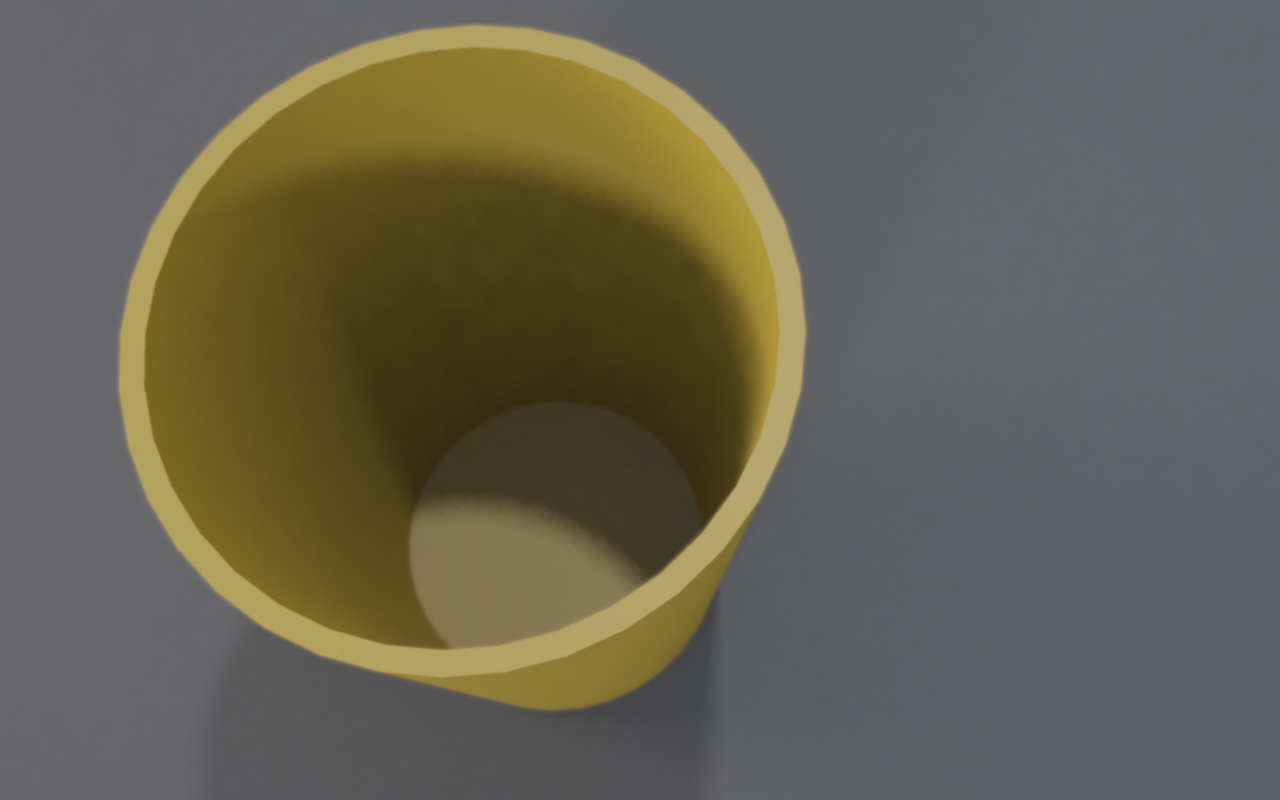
what is distance of the spot at (537, 528) to the camera
Use cm. Leave out the unit. -> 31.1
Of the spot at (268, 210) and the cup at (467, 362), which is a longer way from the camera? -> cup at (467, 362)
Kindly provide the distance between the cup at (467, 362) and the spot at (607, 512). Use cm. Leave out the unit. -> 3.7
Let me know how far beyond the spot at (296, 612) the spot at (728, 718) sits along the viewing direction. Use cm. Leave out the unit. -> 10.0
Kindly provide the distance between the spot at (629, 587) and the spot at (537, 528). Use cm. Leave out the unit. -> 1.9
From where this photo was taken, how far away is the spot at (607, 512)? Use cm. Leave out the unit. -> 31.2
